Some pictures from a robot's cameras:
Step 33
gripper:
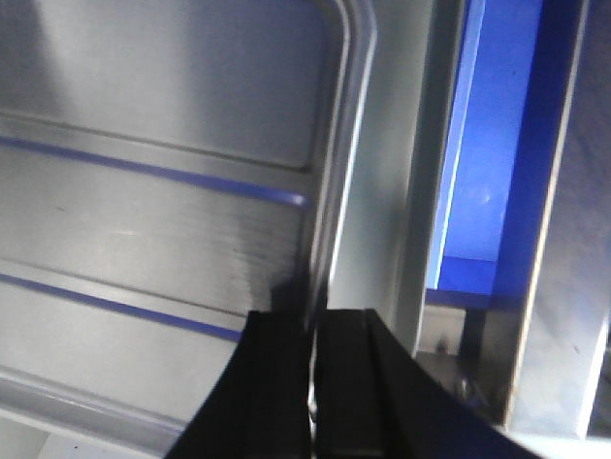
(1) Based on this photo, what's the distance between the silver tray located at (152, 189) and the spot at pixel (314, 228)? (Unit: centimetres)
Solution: 4.7 cm or so.
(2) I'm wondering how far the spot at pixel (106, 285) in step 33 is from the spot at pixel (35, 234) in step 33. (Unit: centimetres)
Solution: Approximately 2.6 cm.
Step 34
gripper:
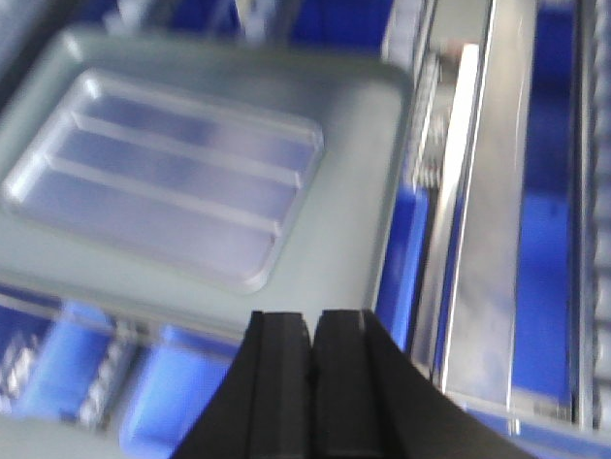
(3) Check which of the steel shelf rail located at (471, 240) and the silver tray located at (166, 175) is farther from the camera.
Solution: My answer is the silver tray.
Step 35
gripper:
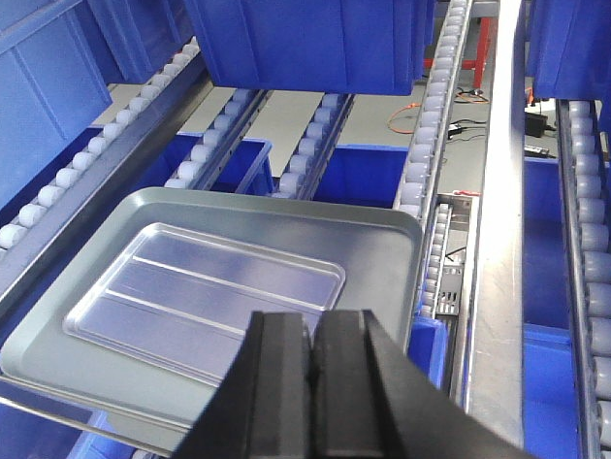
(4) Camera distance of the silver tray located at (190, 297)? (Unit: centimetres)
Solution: It's 45.3 cm away.
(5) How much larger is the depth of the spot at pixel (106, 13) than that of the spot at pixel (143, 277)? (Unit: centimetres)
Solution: Around 21.7 cm deeper.
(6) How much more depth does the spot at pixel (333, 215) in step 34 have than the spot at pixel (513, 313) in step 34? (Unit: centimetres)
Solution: 4.8 cm behind.
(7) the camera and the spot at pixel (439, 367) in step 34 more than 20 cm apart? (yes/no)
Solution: Yes
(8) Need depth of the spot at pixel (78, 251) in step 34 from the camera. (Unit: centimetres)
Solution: Close to 35.5 cm.
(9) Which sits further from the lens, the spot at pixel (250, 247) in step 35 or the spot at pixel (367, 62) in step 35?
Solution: Farther: the spot at pixel (367, 62) in step 35
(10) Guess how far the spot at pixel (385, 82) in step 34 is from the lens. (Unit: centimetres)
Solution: That's 40.6 cm.
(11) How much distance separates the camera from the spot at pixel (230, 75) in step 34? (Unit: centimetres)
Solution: I'd estimate 43.2 cm.
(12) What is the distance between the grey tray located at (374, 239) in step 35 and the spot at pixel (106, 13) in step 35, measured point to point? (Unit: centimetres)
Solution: They're about 53.1 cm apart.
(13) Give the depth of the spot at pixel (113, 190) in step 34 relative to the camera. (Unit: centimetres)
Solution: Close to 37.6 cm.
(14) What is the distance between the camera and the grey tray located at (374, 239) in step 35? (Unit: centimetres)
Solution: Estimated at 48.0 cm.
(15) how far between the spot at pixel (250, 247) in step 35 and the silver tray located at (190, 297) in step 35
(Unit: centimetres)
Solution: It's about 7.8 cm.
